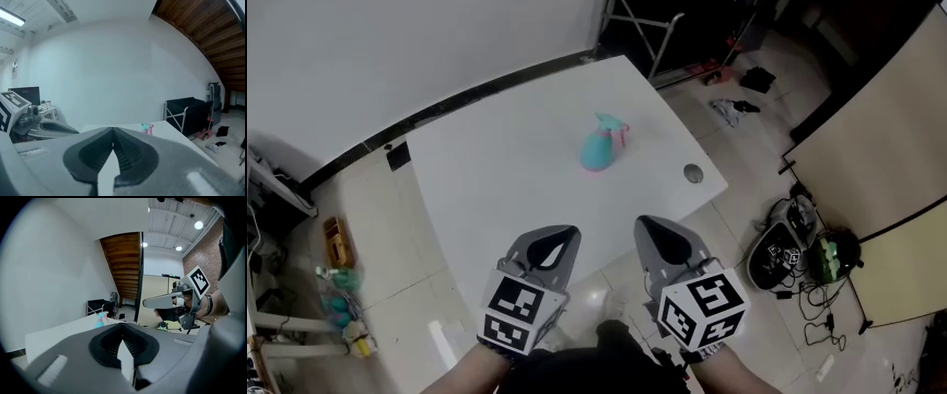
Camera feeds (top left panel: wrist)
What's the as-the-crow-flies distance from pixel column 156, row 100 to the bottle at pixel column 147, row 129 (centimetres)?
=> 119
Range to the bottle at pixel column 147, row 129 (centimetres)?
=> 36
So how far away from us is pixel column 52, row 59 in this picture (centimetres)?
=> 115
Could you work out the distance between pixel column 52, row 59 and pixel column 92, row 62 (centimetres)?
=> 100
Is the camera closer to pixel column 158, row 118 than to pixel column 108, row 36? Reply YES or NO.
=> NO.
